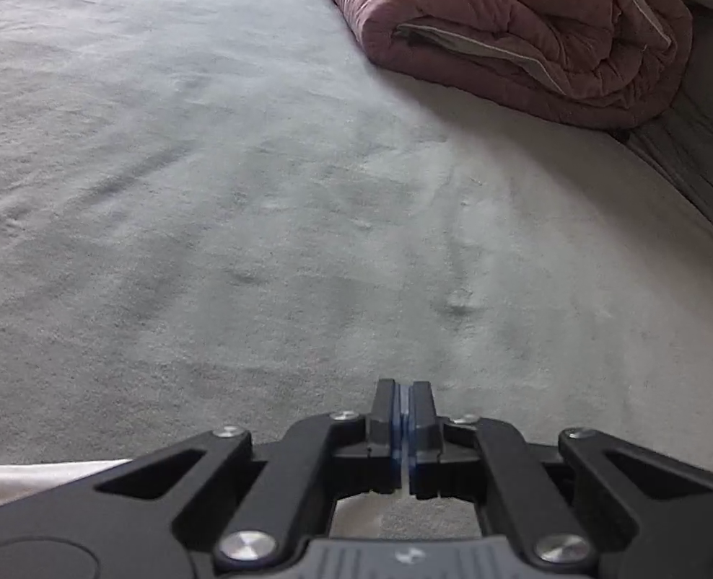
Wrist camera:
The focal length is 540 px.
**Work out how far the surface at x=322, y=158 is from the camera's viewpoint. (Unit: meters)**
Roughly 0.360 meters from the viewpoint.

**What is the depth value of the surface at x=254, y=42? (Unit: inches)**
Roughly 20.4 inches.

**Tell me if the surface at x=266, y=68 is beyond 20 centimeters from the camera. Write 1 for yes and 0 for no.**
1

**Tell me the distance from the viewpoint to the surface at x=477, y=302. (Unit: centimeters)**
29.0 centimeters.

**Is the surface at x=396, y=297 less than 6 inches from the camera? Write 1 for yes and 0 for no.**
0

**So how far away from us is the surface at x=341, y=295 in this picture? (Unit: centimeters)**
25.8 centimeters, roughly.

